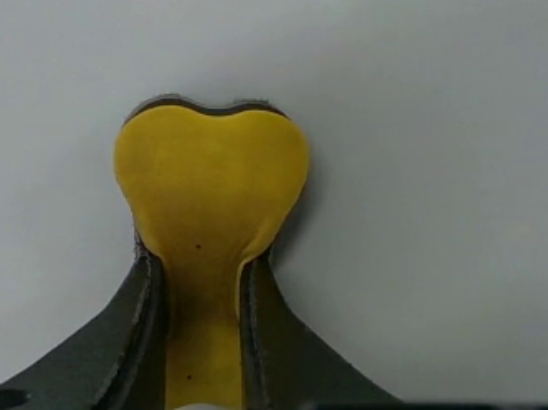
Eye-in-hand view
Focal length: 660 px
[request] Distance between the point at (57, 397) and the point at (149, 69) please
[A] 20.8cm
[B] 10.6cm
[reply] [B] 10.6cm
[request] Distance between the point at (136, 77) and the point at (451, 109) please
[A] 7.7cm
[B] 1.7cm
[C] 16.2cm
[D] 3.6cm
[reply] [A] 7.7cm
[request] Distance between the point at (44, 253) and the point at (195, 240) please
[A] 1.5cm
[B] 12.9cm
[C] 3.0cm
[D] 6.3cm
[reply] [D] 6.3cm
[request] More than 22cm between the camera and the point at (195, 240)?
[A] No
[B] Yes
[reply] [A] No
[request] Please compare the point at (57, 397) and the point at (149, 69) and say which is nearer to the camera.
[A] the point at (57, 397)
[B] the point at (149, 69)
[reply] [A] the point at (57, 397)
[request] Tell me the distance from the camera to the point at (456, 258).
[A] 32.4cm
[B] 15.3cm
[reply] [B] 15.3cm
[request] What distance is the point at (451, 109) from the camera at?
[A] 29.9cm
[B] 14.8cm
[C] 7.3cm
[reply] [B] 14.8cm
